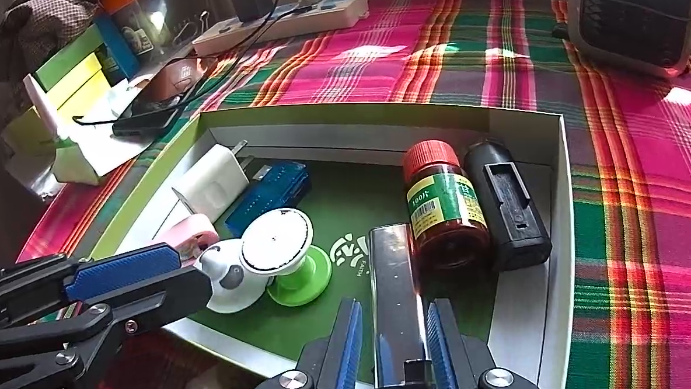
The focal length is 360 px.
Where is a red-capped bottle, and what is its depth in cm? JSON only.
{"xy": [446, 219], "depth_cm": 13.7}
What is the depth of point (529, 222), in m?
0.14
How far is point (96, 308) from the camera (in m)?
0.09
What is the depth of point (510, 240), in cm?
13.9
